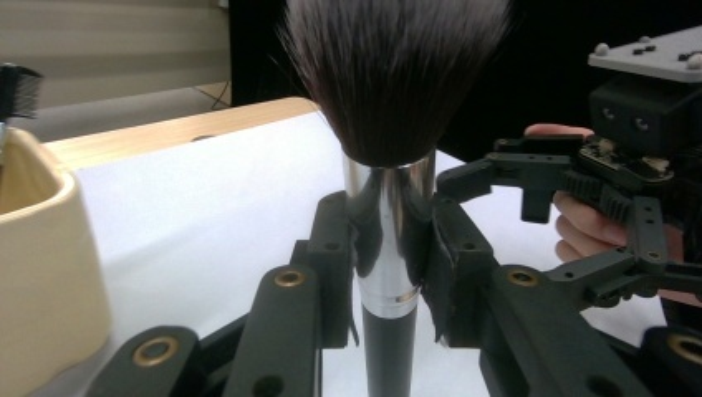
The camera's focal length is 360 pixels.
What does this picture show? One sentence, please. A black robotic gripper holds a fluffy, dark-bristled makeup brush upright by its shiny silver ferrule over a white surface, with a cream container on the left and a hand near another mechanical device on the right.
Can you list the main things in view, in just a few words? Makeup brush, black gripper, cream container, hand, white tabletop
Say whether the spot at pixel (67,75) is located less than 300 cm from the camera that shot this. yes
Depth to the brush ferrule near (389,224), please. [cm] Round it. 8 cm
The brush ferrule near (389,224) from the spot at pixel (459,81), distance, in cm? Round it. 3 cm
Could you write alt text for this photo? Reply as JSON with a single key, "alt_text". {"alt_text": "Close-up of a black gripper clasping a large makeup brush by its silver ferrule above a white surface, beside a cream container."}
